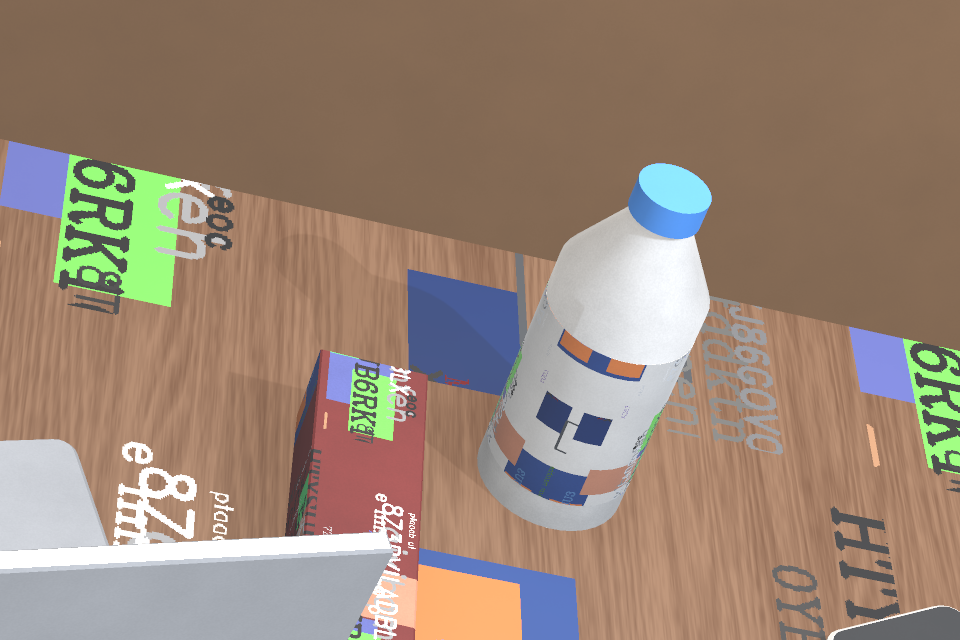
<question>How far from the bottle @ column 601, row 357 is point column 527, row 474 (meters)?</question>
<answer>0.07</answer>
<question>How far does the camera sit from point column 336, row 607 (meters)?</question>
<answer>0.93</answer>
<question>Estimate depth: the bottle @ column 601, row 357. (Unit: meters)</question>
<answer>1.19</answer>
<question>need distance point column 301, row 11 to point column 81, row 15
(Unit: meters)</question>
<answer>0.10</answer>
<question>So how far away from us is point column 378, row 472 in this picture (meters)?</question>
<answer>1.18</answer>
